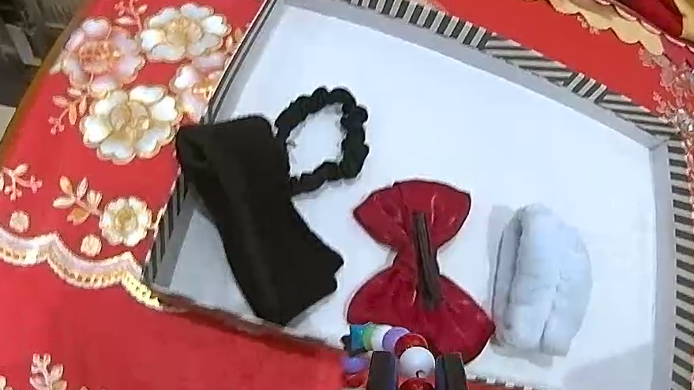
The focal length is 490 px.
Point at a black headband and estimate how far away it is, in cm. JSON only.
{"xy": [253, 227], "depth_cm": 21.8}
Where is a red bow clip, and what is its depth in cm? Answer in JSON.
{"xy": [419, 275], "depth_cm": 26.1}
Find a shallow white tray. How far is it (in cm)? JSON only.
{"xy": [585, 133], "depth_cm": 35.8}
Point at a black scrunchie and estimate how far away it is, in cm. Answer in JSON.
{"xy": [328, 140], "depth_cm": 28.8}
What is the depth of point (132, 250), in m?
0.24
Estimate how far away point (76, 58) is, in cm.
24.1
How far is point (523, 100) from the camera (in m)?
0.35
